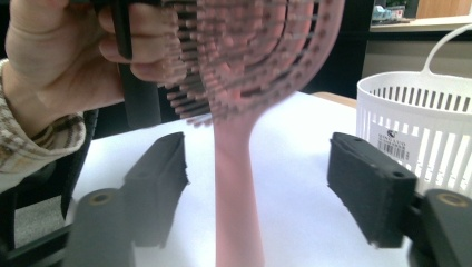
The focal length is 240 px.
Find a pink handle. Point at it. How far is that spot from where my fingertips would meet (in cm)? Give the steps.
Where the fingertips would meet: at (254, 147), depth ≈ 11.2 cm
Pink handle: at (236, 188), depth ≈ 12.0 cm
Forward = object depth − fingertip depth = 12.0 − 11.2 = 0.8 cm
Right of the fingertips ≈ -0.8 cm
Down from the fingertips ≈ 2.1 cm
Total distance = √(forward² + right² + down²) = √(0.8² + (-0.8)² + 2.1²) = 2.4 cm
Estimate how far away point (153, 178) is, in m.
0.072
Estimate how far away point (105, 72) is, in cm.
17.5
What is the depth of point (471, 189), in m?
0.202
